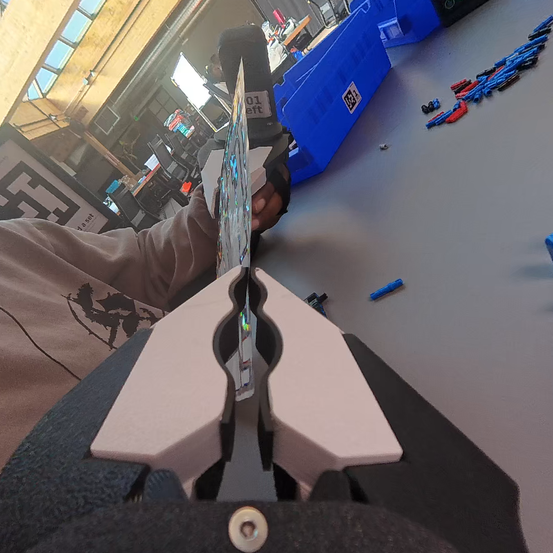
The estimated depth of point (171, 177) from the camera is 458.8 centimetres.
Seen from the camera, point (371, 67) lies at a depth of 56.2 centimetres.
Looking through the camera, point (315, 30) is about 531.4 centimetres away.
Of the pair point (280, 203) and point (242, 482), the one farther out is point (280, 203).
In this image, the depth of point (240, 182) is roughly 16.2 centimetres.
